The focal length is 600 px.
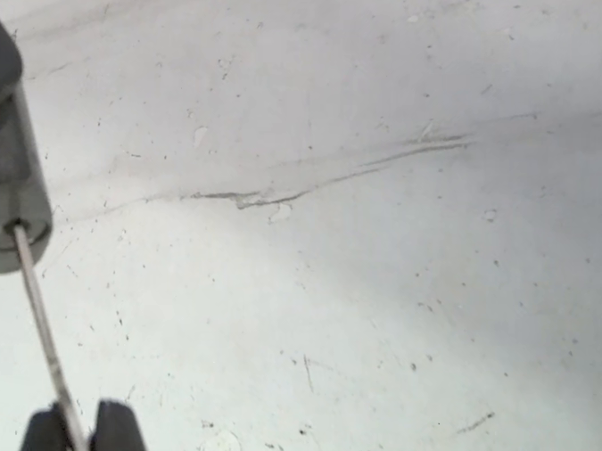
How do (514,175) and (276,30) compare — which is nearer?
(514,175)

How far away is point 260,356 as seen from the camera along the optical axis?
27.4 cm

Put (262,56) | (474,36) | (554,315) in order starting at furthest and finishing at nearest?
(262,56) > (474,36) > (554,315)

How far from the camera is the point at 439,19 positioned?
0.930 ft

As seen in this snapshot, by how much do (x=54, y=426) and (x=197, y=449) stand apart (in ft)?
0.64

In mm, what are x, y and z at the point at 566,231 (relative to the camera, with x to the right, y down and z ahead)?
(84, -2, 257)

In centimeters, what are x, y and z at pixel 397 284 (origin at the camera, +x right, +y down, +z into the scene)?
(3.2, 1.9, 26.7)

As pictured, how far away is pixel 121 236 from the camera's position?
305 millimetres

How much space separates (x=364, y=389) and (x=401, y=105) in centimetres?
10.7

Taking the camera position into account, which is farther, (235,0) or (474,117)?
(235,0)

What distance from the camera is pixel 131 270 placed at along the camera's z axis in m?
0.30

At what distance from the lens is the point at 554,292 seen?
0.25 metres

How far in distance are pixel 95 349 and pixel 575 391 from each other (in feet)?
0.60

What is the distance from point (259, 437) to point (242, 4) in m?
0.19

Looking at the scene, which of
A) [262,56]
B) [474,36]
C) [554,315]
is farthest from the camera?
[262,56]

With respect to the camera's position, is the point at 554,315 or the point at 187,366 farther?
the point at 187,366

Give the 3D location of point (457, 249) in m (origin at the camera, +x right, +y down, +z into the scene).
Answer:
(0.052, 0.005, 0.264)

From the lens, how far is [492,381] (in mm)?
253

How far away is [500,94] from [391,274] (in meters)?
0.08

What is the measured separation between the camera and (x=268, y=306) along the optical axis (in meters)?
0.28

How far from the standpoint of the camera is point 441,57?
281 mm

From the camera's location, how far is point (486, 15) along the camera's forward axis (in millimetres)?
279

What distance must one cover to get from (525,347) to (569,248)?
0.04 metres
